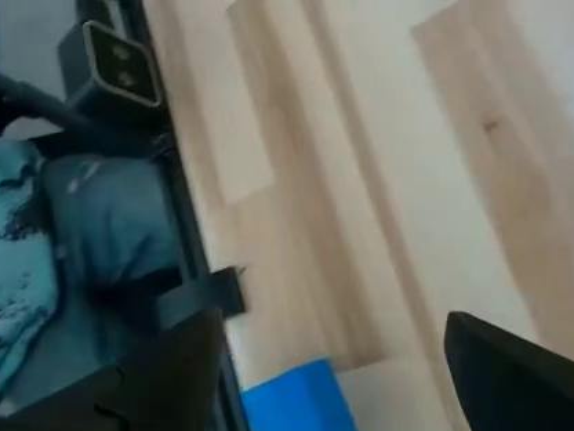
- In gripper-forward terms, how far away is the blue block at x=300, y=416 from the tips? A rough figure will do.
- 0.05 meters
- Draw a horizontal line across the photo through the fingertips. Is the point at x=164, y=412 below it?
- yes
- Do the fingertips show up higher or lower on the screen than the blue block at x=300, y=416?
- higher
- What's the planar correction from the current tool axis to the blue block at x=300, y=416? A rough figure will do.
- left by 0.01 meters / down by 0.07 meters
